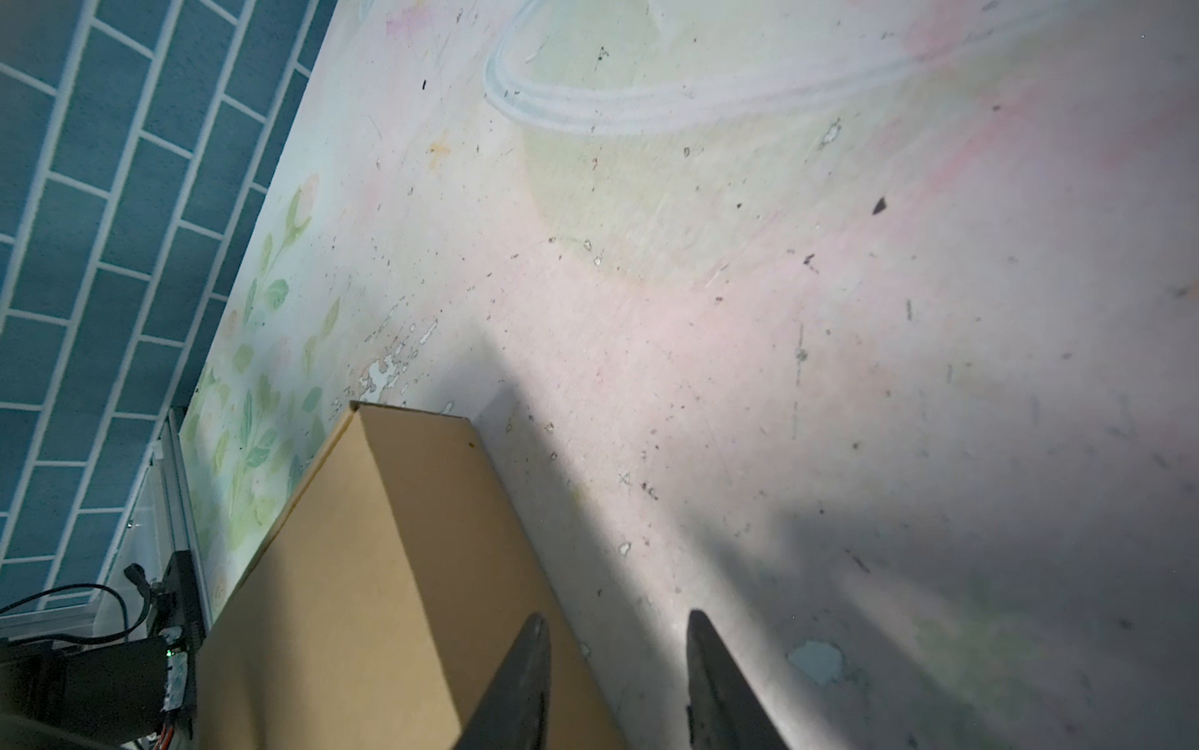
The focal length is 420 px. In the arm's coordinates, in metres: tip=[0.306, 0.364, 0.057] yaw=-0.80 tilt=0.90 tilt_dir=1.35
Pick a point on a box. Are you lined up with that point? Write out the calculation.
Box: pixel (393, 584)
Going straight down, the gripper lands at: (684, 600)
Gap right in the picture ≈ -0.071 m
Gap up in the picture ≈ 0.005 m
Picture right, in the arm's axes = (cos(yaw), sin(yaw)) = (cos(-0.80), sin(-0.80)) = (0.697, -0.717)
Picture up, in the arm's axes = (-sin(yaw), cos(yaw)) = (0.717, 0.697)
Move = gap right × picture right + gap up × picture up = -0.071 × (0.697, -0.717) + 0.005 × (0.717, 0.697) = (-0.046, 0.054) m
Target = tip + move = (0.306, 0.364) + (-0.046, 0.054) = (0.260, 0.418) m
Distance to move = √((-0.046)² + 0.054²) = 0.071 m
Lined up (within 0.02 m)? 0.071 ≥ 0.02, so no
